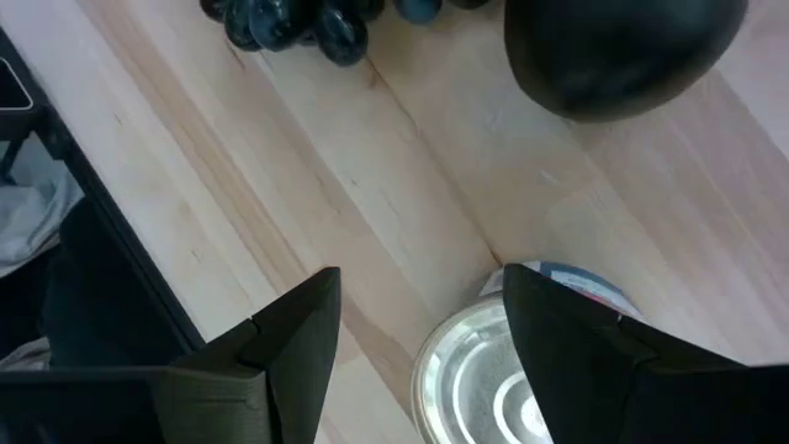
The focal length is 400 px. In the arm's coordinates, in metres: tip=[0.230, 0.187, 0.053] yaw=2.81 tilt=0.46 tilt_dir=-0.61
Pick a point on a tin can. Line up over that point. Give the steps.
Tin can: pixel (494, 369)
Where the gripper would land: (484, 230)
Error right in the image: about 0.015 m
Error up in the image: about -0.035 m
Image right, in the arm's axes = (cos(yaw), sin(yaw)) = (cos(2.81), sin(2.81)) = (-0.946, 0.326)
Image up, in the arm's axes = (-sin(yaw), cos(yaw)) = (-0.326, -0.946)
Move = error right * image right + error up * image up = 0.015 * (-0.946, 0.326) + (-0.035) * (-0.326, -0.946) = (-0.003, 0.038) m
Target = tip + move = (0.230, 0.187) + (-0.003, 0.038) = (0.227, 0.225) m
Distance to move = sqrt((-0.003)^2 + 0.038^2) = 0.038 m
Already lined up (within 0.02 m)? 0.038 >= 0.02, so no
